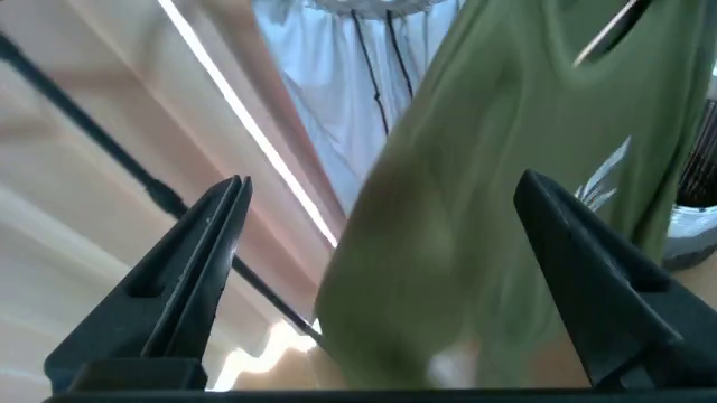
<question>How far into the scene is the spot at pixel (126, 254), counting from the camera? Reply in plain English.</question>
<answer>From where the picture was taken, the spot at pixel (126, 254) is about 739 millimeters away.</answer>
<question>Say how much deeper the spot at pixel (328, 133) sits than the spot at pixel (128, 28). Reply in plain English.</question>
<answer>Relative to the spot at pixel (128, 28), the spot at pixel (328, 133) is further back by 223 millimeters.</answer>
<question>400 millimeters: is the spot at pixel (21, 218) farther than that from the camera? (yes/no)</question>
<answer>Yes.</answer>
